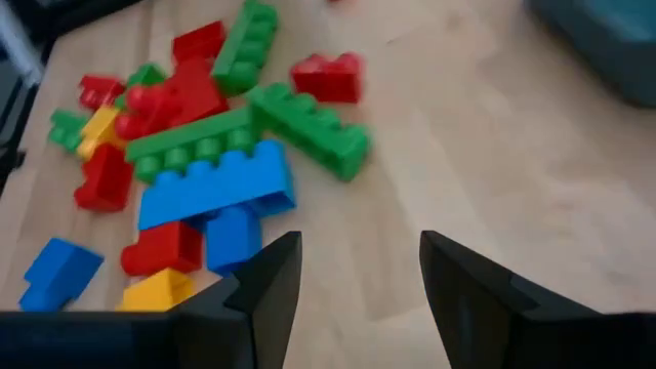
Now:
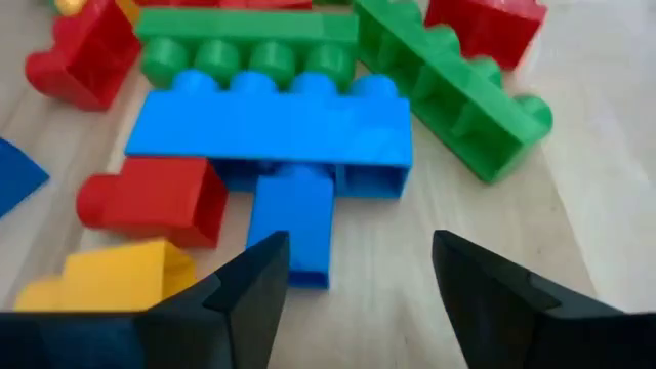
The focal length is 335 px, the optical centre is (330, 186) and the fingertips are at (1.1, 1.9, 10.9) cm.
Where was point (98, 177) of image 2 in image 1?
[128, 247]
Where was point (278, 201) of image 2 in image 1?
[221, 233]
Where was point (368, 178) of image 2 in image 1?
[275, 201]
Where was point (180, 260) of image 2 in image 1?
[182, 279]
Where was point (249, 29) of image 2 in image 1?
[189, 135]
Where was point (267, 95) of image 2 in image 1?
[206, 173]
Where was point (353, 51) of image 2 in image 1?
[252, 127]
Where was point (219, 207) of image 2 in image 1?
[198, 243]
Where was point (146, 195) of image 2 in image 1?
[153, 249]
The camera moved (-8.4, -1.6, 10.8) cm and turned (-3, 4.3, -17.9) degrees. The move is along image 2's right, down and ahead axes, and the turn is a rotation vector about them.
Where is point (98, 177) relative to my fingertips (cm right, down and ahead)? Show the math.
In image 1: (128, 247)
Lens distortion: small, but the point shifts too little to triangulate reliably
Depth by eye: about 14.7 cm
Right of the camera = (x - centre x) * depth / focal length = (98 - 330) * 14.7 / 335 = -10.2 cm
Down from the camera = (y - centre y) * depth / focal length = (177 - 186) * 14.7 / 335 = -0.4 cm
Offset = (right, down, depth) - fingertips = (-10.2, -0.4, 14.7) - (1.1, 1.9, 10.9) = (-11.3, -2.3, 3.8) cm
Between the fingers? no
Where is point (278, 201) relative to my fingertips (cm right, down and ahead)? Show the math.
In image 1: (221, 233)
Lens distortion: small
Without the rotation = (221, 233) rotated by (3, -4.3, 17.9) degrees = (186, 176)
Shift in x = 186 - 278 = -92 px
Pixels from centre = 186 - 330 = -144 px
Depth = (focal length * move right - pixels from centre * move ahead) / shift = (335 * (-8.4) - (-144) * 10.8) / (-92) = (-2814 - (-1555.2)) / (-92) = -1258.8 / (-92) = 13.7 cm
Right of the camera = (x - centre x) * depth / focal length = (278 - 330) * 13.7 / 335 = -2.1 cm
Down from the camera = (y - centre y) * depth / focal length = (201 - 186) * 13.7 / 335 = 0.6 cm
Offset = (right, down, depth) - fingertips = (-2.1, 0.6, 13.7) - (1.1, 1.9, 10.9) = (-3.2, -1.3, 2.8) cm
Between the fingers? no
